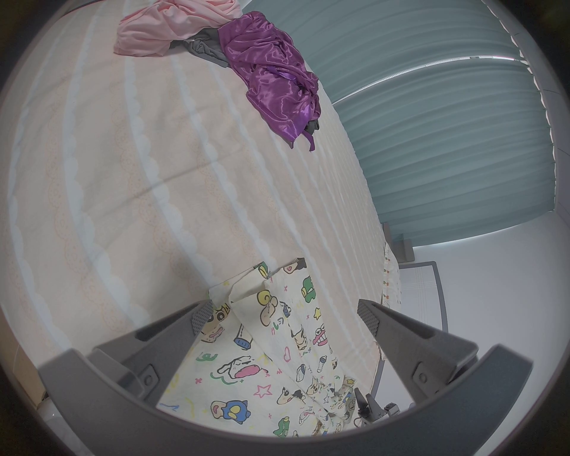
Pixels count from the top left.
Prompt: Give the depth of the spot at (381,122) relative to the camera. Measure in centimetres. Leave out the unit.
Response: 99

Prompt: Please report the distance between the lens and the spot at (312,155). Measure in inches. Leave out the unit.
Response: 15

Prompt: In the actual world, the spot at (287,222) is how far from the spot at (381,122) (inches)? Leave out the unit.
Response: 55

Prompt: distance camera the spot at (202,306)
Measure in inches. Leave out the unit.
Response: 3

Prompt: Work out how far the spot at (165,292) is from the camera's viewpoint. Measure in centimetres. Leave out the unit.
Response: 11

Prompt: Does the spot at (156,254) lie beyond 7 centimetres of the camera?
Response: Yes.

